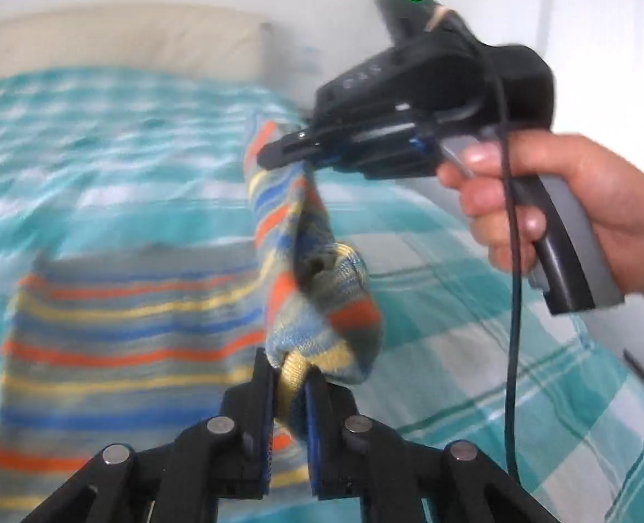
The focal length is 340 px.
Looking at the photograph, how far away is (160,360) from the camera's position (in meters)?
0.214

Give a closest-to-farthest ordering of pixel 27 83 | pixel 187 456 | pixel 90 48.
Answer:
pixel 187 456 < pixel 27 83 < pixel 90 48

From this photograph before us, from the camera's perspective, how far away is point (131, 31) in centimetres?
107.0

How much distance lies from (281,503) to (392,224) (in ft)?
1.323

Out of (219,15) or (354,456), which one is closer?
(354,456)

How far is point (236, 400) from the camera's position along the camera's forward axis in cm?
8.4

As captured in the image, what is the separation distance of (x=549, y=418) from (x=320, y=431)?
11.97 inches

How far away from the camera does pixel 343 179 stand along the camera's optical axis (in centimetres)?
62.2

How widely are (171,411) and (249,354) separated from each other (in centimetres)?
7.4

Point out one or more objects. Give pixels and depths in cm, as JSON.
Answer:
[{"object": "bed", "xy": [12, 169], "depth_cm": 44.6}]

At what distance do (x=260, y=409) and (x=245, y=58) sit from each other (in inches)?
64.38

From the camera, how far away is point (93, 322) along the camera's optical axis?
0.220m

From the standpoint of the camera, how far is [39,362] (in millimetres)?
171

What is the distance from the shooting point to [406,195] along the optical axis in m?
0.611

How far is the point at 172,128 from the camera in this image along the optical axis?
847 millimetres

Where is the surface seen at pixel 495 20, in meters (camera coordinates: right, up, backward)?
(0.836, 1.098, -1.125)

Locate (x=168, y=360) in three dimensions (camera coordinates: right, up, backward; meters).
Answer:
(-0.107, -0.071, -0.216)

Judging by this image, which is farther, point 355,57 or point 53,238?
point 355,57
